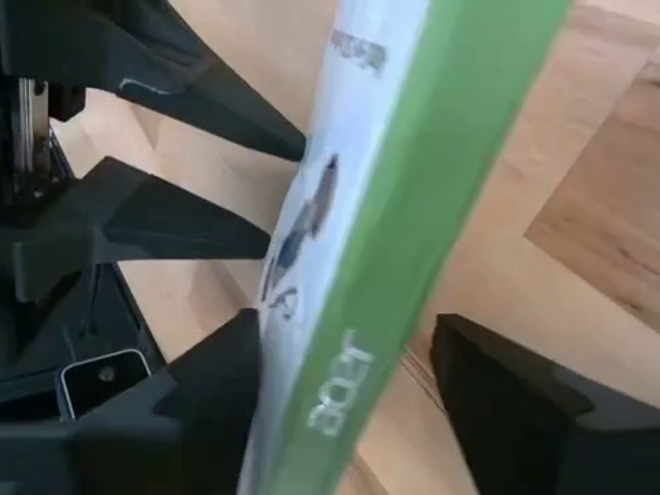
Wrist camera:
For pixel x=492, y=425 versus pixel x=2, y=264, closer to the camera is pixel x=492, y=425.
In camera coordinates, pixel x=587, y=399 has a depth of 6cm.
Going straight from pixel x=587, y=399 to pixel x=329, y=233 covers 5cm.
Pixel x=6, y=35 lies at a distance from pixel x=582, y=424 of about 14cm.
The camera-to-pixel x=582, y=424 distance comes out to 6cm.
